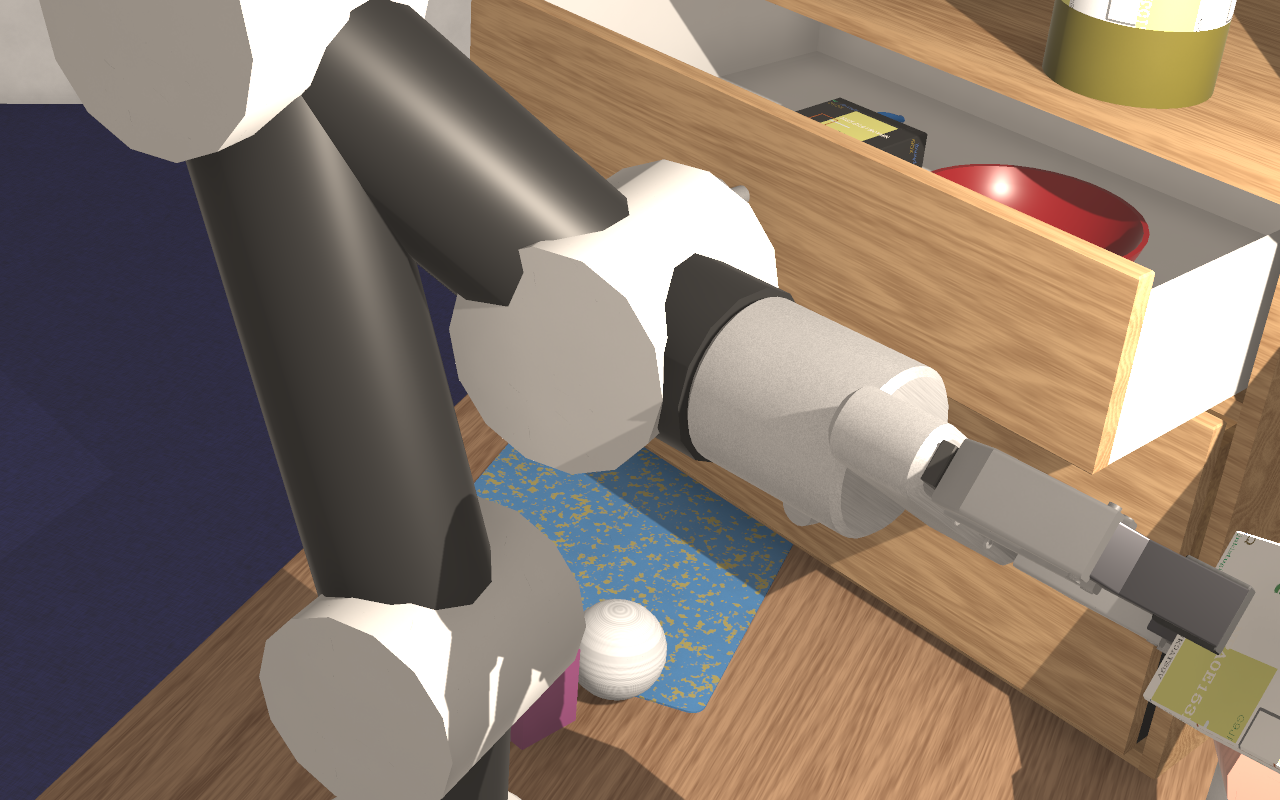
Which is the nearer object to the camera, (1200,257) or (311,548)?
(311,548)

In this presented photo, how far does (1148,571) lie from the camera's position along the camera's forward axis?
1.828ft

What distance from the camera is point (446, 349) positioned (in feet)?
8.689

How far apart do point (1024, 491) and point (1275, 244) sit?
1.091 ft

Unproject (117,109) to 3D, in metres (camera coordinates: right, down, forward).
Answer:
(-0.193, -0.107, 0.655)

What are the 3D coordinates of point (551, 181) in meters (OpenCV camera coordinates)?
(-0.035, -0.086, 0.693)

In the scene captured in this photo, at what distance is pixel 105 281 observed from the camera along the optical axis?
108.50 inches

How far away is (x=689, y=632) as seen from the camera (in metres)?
1.065

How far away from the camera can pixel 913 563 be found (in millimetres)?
1056

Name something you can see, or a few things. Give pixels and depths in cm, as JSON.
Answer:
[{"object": "ball", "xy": [620, 650], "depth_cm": 97.3}]

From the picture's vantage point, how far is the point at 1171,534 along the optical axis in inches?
35.73

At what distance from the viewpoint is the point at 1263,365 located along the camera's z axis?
851 mm

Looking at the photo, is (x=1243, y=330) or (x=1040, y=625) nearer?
(x=1243, y=330)

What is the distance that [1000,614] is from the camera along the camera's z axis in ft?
3.330

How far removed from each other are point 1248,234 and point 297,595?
1.979ft

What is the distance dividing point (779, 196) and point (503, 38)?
22.5cm

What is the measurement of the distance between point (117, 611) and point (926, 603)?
1.281 meters

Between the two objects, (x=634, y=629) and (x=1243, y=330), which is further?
(x=634, y=629)
